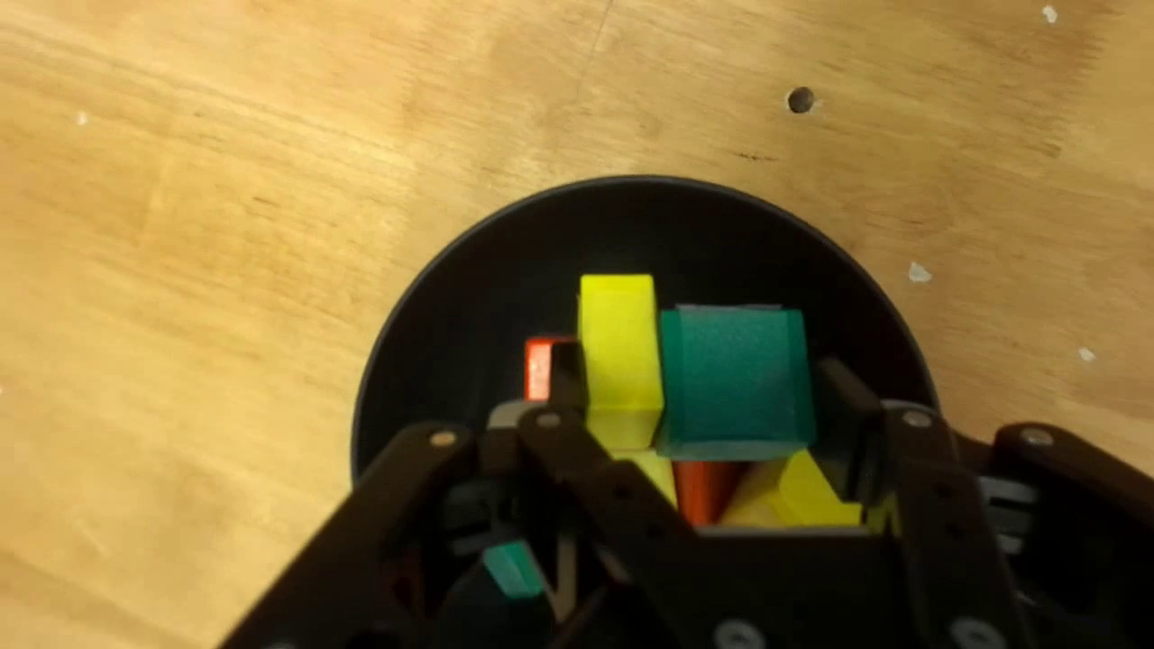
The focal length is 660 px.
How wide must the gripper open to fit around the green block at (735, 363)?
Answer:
About 3.4cm.
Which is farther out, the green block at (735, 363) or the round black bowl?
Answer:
The round black bowl.
